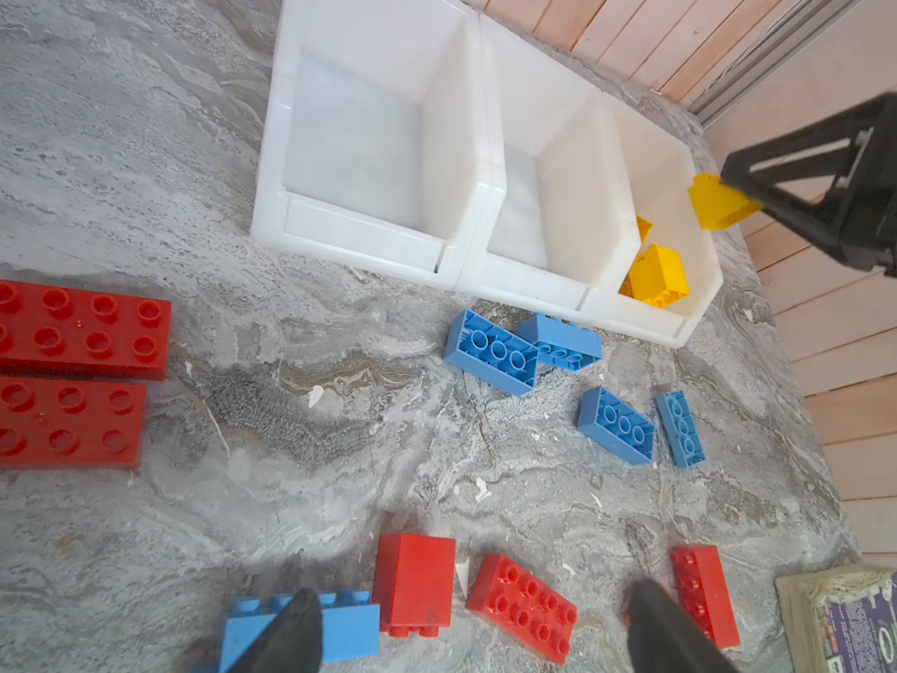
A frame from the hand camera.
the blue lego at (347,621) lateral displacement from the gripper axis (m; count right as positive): -0.06
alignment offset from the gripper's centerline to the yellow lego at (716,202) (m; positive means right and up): (0.17, 0.04)
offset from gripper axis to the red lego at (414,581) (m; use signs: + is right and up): (-0.03, -0.10)
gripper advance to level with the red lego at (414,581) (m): 0.09
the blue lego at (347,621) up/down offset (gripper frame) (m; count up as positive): -0.10
